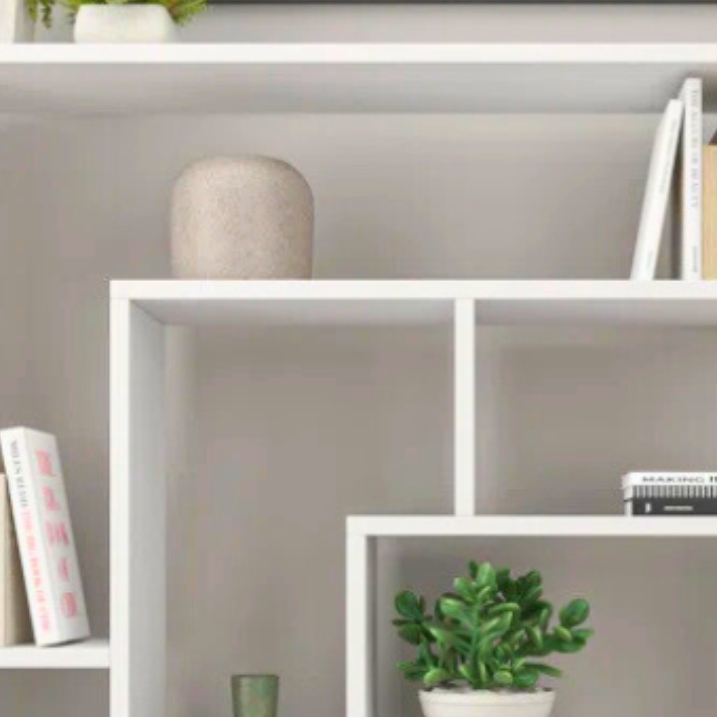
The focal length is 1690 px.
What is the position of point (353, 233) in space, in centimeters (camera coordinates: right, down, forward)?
(-1, -16, 228)

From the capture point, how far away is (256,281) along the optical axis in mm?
1983

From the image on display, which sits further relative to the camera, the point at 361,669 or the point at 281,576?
the point at 281,576

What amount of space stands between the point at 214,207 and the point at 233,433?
0.37 m

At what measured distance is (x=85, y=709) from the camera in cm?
223

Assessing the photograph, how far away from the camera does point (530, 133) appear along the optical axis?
228 centimetres

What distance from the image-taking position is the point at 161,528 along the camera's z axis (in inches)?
85.7

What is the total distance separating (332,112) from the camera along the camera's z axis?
2252mm

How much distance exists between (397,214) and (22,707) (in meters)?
0.82

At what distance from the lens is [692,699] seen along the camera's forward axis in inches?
85.6

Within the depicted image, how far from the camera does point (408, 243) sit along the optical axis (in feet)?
7.47

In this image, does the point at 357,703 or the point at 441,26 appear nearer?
the point at 357,703

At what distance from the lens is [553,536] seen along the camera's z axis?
1988 millimetres

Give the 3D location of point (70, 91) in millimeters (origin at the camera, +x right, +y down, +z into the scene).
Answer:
(-346, -319, 2128)

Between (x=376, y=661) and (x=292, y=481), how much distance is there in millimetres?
294

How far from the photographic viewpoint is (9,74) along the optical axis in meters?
2.05

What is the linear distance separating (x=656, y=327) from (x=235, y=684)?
2.36 ft

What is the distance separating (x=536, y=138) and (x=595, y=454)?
1.40ft

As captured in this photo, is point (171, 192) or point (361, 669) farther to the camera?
point (171, 192)

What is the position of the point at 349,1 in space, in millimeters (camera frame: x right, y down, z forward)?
(-10, -465, 2291)

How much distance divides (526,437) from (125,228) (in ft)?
1.97
